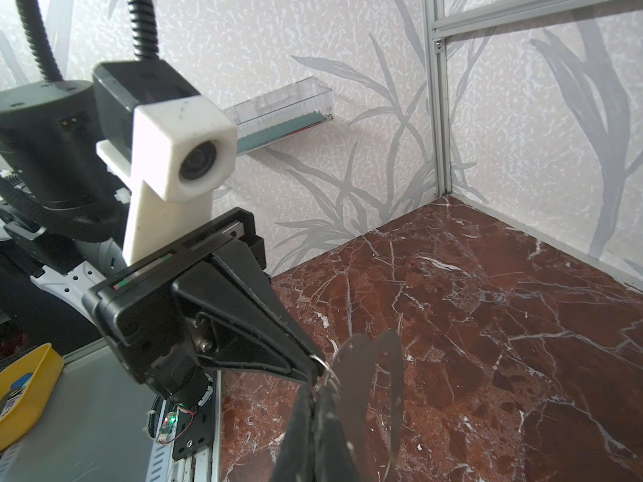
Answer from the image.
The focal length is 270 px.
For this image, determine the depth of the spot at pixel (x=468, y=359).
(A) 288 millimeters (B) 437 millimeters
B
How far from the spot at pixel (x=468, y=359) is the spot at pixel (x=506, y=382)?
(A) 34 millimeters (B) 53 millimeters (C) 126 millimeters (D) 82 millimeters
B
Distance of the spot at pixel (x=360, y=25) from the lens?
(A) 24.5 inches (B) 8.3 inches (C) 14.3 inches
A
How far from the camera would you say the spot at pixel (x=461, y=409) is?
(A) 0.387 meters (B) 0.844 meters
A
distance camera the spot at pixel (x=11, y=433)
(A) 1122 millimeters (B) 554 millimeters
B
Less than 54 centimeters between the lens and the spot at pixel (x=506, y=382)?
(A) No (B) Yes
B
